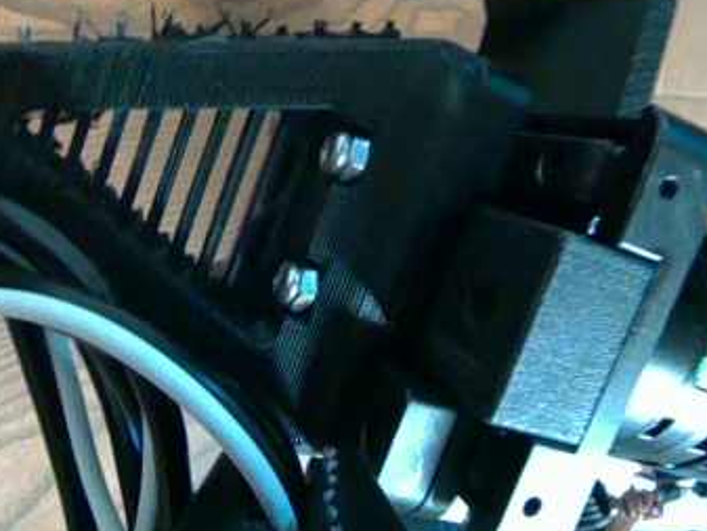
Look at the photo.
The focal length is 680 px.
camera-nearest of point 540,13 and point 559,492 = point 559,492
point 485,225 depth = 0.097 meters
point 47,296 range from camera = 0.078 meters
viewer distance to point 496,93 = 0.098 meters
